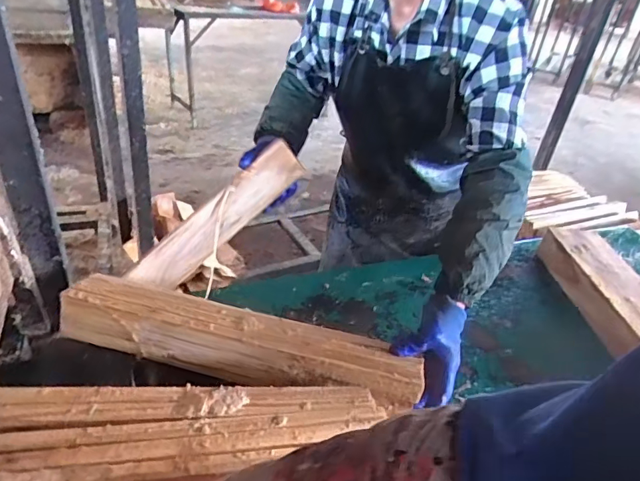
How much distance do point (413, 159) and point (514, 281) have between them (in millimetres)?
333

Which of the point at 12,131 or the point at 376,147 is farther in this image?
the point at 376,147

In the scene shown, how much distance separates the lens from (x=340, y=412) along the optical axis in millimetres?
584

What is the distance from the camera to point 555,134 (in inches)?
88.93

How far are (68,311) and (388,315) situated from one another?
52.5cm

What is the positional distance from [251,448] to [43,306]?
47.7 cm

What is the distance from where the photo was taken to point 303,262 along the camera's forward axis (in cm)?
206.0

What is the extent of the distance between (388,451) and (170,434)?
0.867 feet

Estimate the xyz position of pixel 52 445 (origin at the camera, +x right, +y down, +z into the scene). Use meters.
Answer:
(-0.282, 0.216, 0.497)

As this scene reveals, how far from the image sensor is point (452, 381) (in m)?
0.655

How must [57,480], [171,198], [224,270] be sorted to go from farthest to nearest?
[171,198]
[224,270]
[57,480]

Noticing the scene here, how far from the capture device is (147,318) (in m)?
0.671

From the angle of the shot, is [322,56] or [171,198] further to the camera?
[171,198]

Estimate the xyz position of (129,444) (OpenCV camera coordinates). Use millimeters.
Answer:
(-205, 220, 509)

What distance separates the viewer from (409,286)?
93.5 cm

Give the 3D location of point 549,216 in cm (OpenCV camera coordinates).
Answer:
(91.3, -9.4, 187.5)

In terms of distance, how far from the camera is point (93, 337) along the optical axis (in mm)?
705

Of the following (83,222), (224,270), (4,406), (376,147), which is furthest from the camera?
(83,222)

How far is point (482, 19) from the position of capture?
28.91 inches

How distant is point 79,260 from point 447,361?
210.2cm

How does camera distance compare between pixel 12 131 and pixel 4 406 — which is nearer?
pixel 4 406

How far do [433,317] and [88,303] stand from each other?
498 mm

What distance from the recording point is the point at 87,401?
21.33 inches
